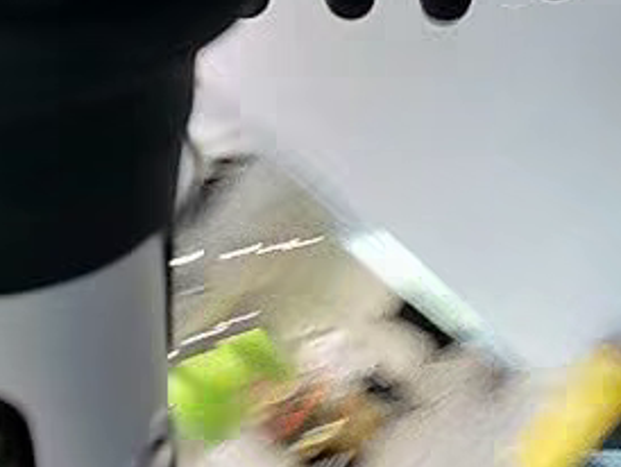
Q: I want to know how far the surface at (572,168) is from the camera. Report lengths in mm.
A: The surface at (572,168) is at a depth of 1636 mm.
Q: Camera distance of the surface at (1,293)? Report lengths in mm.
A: In camera coordinates, the surface at (1,293) has a depth of 62 mm.
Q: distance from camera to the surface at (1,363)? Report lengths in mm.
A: The surface at (1,363) sits 67 mm from the camera.
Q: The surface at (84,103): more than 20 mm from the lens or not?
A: Yes
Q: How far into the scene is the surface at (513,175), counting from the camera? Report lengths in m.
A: From the viewpoint of this photo, the surface at (513,175) is 1.645 m away.
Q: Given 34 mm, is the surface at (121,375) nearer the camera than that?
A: No
